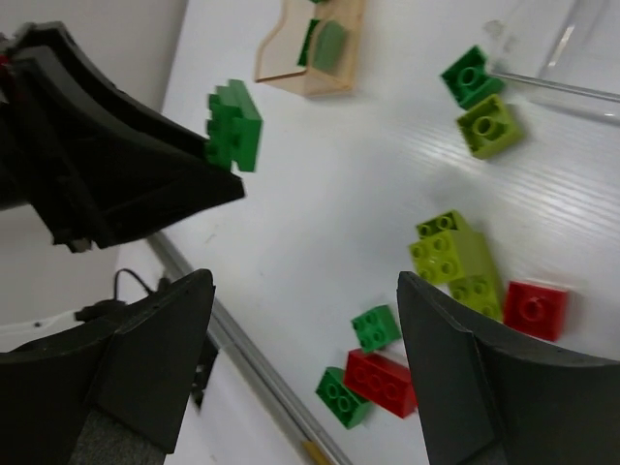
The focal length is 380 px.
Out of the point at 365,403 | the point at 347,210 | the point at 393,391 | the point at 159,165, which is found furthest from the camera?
the point at 347,210

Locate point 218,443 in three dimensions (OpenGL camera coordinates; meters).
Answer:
(-0.135, -0.289, -0.509)

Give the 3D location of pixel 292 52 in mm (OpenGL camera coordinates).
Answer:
(-27, 182, -390)

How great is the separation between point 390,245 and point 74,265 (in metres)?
0.671

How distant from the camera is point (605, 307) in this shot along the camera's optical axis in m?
0.228

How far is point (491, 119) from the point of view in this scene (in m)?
0.258

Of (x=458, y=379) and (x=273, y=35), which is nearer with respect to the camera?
(x=458, y=379)

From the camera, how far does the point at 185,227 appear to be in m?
0.603

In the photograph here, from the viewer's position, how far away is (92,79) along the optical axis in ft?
0.673

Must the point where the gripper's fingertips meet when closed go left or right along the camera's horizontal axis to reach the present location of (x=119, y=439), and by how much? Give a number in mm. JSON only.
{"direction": "left", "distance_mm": 38}

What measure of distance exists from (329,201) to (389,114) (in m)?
0.103

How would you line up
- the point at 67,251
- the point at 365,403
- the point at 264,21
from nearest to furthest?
the point at 365,403 < the point at 264,21 < the point at 67,251

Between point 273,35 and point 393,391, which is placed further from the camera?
point 273,35

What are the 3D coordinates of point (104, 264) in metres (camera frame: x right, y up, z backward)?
(-0.438, -0.072, -0.770)

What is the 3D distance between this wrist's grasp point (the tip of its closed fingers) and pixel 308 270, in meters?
0.259

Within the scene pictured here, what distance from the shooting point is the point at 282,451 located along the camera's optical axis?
41.5 centimetres

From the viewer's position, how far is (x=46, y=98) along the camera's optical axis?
0.160 meters

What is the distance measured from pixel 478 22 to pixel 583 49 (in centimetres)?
8.0

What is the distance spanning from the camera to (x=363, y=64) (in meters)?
0.365

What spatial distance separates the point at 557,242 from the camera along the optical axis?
24.7cm

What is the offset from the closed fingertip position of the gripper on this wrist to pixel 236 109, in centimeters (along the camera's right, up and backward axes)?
(-3.9, 8.5, -5.8)

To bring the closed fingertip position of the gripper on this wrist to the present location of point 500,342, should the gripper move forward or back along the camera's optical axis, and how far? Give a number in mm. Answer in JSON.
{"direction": "back", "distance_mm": 71}

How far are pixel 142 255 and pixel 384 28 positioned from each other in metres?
0.571

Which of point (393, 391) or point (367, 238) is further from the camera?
point (367, 238)

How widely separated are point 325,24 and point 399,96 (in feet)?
0.297

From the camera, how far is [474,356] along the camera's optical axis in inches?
2.94

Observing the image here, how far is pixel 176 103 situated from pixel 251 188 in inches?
10.77
